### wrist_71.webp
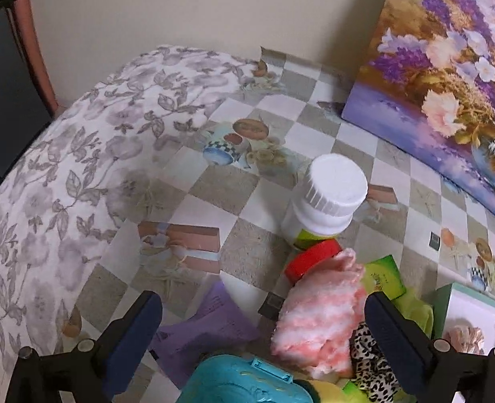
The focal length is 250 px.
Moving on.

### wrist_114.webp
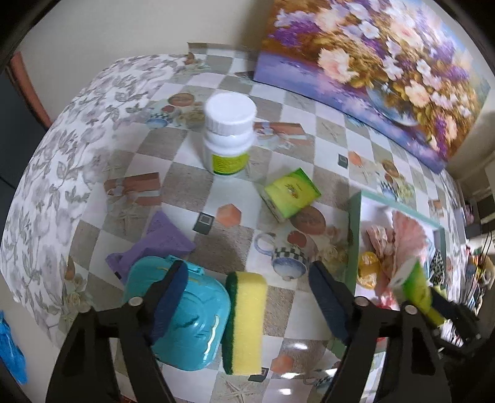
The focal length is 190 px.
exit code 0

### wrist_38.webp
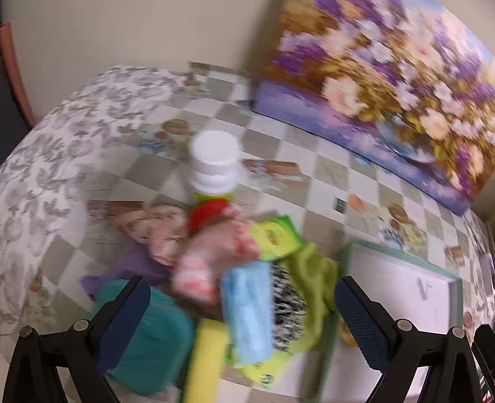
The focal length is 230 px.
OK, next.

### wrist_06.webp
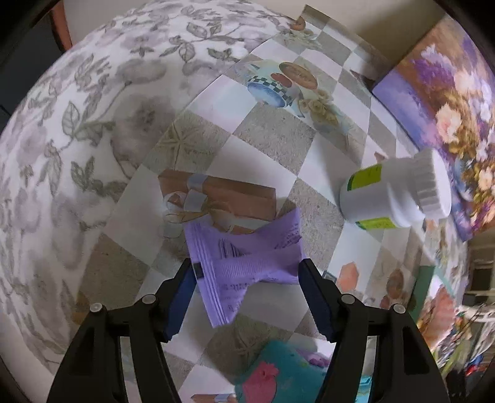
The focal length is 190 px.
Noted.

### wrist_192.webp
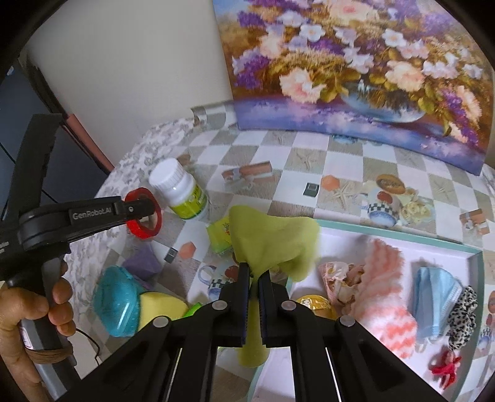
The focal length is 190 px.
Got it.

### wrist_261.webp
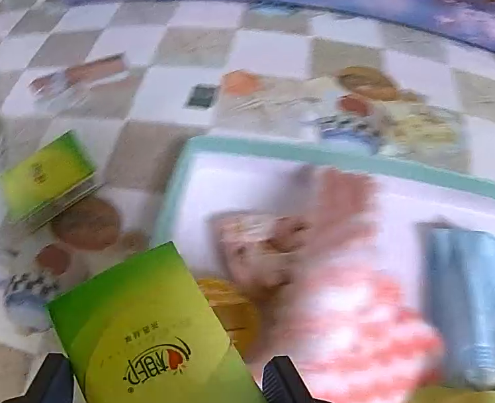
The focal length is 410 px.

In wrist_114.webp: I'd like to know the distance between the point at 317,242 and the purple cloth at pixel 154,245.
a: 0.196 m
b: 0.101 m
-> a
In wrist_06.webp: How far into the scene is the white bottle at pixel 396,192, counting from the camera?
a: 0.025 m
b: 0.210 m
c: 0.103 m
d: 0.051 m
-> c
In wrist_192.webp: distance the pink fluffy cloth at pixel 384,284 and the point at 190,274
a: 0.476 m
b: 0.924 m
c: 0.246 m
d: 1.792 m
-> c
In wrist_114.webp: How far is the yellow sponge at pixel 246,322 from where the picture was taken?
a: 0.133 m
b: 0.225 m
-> a
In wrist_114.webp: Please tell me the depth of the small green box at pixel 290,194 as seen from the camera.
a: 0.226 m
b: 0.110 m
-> a
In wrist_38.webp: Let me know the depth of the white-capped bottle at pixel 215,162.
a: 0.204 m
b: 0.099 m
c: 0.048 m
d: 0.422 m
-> a
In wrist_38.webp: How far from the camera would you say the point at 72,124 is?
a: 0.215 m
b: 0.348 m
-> b
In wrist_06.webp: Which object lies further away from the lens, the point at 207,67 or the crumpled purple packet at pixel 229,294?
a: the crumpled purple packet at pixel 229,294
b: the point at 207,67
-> b
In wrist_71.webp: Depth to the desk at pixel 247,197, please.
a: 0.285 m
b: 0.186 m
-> a
